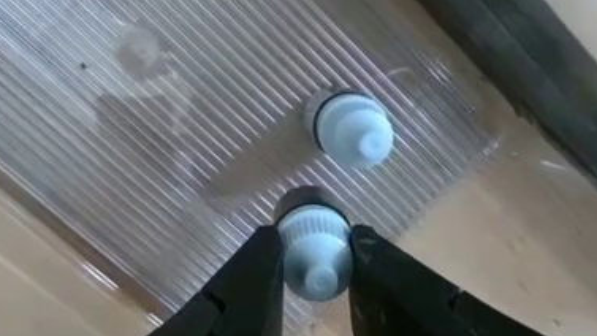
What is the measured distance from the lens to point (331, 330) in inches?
7.05

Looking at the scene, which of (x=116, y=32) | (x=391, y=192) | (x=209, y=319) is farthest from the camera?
(x=391, y=192)

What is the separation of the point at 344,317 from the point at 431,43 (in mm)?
95

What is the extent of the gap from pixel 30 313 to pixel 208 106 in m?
0.09

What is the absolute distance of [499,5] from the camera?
15.1 centimetres

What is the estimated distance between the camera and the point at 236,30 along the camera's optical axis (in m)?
0.15

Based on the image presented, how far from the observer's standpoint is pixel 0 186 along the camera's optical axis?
0.516ft

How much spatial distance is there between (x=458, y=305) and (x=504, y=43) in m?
0.11

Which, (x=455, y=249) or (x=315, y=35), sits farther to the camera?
(x=455, y=249)

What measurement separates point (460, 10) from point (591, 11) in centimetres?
3.7

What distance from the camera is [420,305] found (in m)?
0.07

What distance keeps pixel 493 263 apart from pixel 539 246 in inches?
0.65

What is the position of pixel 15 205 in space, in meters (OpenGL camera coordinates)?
(-0.091, -0.012, -0.159)

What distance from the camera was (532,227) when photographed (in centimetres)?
17.9

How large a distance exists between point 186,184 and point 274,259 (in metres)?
0.08

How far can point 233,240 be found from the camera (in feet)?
0.56

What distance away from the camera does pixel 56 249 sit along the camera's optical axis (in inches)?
6.44

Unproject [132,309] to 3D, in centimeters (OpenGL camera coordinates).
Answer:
(-5.6, -4.8, -17.1)

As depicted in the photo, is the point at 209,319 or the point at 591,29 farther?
the point at 591,29

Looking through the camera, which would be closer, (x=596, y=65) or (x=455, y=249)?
(x=596, y=65)

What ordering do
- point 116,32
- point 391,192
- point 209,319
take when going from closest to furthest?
point 209,319 < point 116,32 < point 391,192

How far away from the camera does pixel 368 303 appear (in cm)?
8.7

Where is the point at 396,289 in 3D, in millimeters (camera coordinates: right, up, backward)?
(14, -18, -76)
